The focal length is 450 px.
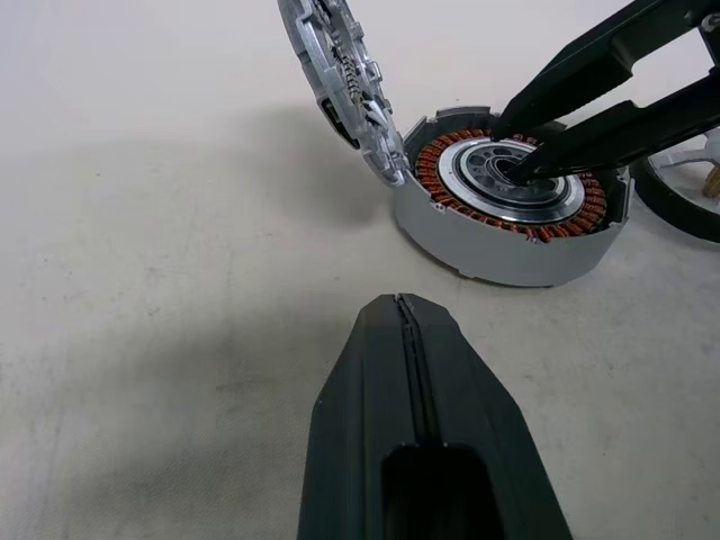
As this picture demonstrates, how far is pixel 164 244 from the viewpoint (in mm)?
163

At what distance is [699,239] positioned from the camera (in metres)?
0.187

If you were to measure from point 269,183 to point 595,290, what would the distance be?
13.7 centimetres

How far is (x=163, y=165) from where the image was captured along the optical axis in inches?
7.67

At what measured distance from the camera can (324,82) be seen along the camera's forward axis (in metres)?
0.108

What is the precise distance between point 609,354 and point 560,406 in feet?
0.095

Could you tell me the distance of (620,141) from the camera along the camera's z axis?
0.452 feet

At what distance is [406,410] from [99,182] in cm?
17.7

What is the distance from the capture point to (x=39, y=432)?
4.53 inches

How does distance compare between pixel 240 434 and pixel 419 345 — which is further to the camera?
pixel 240 434

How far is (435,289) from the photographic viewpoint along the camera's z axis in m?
0.159

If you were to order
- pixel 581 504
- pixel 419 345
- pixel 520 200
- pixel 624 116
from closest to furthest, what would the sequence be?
1. pixel 419 345
2. pixel 581 504
3. pixel 624 116
4. pixel 520 200

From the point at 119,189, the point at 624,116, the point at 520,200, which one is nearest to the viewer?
the point at 624,116

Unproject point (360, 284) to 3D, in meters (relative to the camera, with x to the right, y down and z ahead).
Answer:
(0.001, 0.005, 0.157)

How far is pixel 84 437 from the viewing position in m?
0.115

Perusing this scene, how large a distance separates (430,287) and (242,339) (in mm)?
67

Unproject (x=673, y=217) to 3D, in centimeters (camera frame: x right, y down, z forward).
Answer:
(13.7, -2.3, 19.1)

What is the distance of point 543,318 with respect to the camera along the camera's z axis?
152mm

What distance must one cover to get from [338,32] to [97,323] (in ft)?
0.413

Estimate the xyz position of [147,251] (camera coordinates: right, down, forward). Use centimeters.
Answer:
(-7.6, -0.7, 16.1)

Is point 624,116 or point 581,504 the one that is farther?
point 624,116

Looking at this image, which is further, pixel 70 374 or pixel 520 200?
pixel 520 200

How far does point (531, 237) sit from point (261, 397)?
0.097 m
